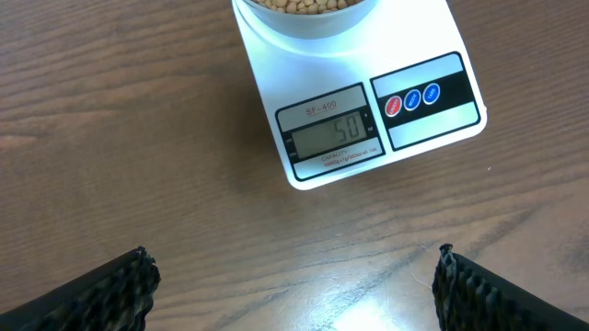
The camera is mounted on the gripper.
The in-plane displacement between the gripper axis and the bowl at (322, 26) amounts to 1.6 cm to the right and 6.9 cm up.
From the lens, the bowl at (322, 26) is about 18.2 cm away.
Measured along the approach axis, the fingertips are short of the display at (336, 132) by 13.5 cm.
The left/right gap between the gripper fingers and the white scale at (371, 93) measures 5.4 cm to the right.
Relative to the gripper, the display at (336, 132) is on the right.
In the gripper's frame, the white scale at (371, 93) sits relative to its pointing line, up or down, at 2.5 cm up.
The gripper's remaining advance to be level with the white scale at (371, 93) is 14.7 cm.
